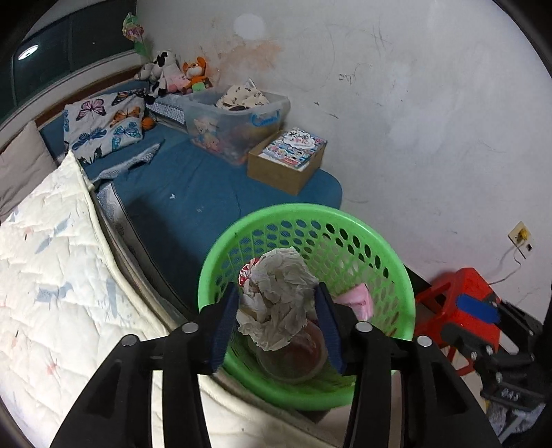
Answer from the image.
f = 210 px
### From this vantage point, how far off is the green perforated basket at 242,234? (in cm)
28.0 centimeters.

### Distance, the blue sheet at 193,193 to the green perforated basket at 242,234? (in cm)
50.3 centimeters.

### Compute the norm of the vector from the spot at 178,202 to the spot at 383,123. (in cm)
75.7 centimeters.

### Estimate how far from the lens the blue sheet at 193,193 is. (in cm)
69.8 centimeters.

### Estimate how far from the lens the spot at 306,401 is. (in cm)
15.2 centimeters.

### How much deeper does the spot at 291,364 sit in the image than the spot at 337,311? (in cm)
14.9 centimeters.

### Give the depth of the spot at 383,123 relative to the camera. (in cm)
59.5 centimeters.

